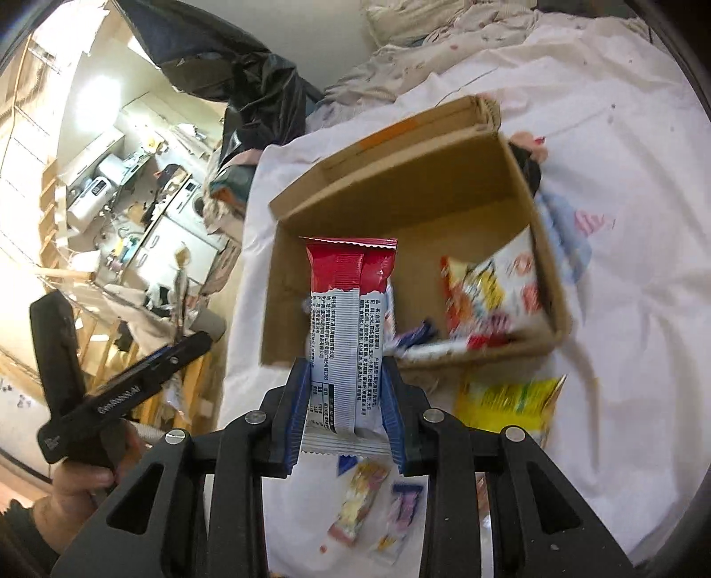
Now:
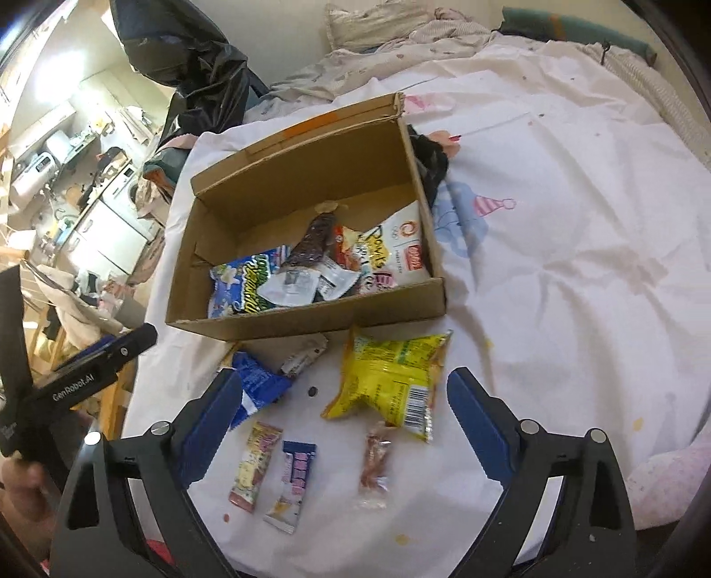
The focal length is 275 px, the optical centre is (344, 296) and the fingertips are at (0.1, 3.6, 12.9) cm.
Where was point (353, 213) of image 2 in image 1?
[452, 237]
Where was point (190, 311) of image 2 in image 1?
[286, 349]
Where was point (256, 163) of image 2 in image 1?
[342, 185]
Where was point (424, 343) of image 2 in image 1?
[541, 390]
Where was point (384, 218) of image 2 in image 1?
[495, 251]
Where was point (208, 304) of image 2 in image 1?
[304, 339]
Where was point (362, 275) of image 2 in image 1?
[476, 318]
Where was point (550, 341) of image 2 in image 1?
[650, 377]
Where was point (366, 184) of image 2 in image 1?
[463, 204]
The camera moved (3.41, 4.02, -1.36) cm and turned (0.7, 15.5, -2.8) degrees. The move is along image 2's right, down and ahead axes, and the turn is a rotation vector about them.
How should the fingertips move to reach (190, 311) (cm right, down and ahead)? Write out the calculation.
In image 1: (286, 349)
Lens distortion: large, but it mostly cancels out here
Corrected for the turn = (286, 349) rotated by (-0.7, -15.5, 2.8) degrees = (198, 353)
Disparity in y = 353 - 311 = 42 px
Pixels from centre = 353 - 296 = 57 px
Depth = (focal length × move down - pixels from centre × move ahead) / disparity = (275 × 4.02 - 57 × (-1.36)) / 42 = (1105.5 - (-77.52)) / 42 = 1183.02 / 42 = 28.2 cm
Right of the camera ≈ -17.7 cm
Down from the camera ≈ 1.8 cm
Offset = (right, down, depth) - fingertips = (-17.7, 1.8, 28.2) - (0.1, 3.6, 12.9) = (-17.8, -1.8, 15.3) cm
Would the fingertips close on that exact spot? no
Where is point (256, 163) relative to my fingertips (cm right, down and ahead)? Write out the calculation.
In image 1: (342, 185)
Lens distortion: too large to triangulate
Depth ≈ 28.0 cm
Right of the camera ≈ -10.1 cm
Down from the camera ≈ -15.4 cm
Offset = (right, down, depth) - fingertips = (-10.1, -15.4, 28.0) - (0.1, 3.6, 12.9) = (-10.2, -19.0, 15.1) cm
Would the fingertips close on that exact spot? no
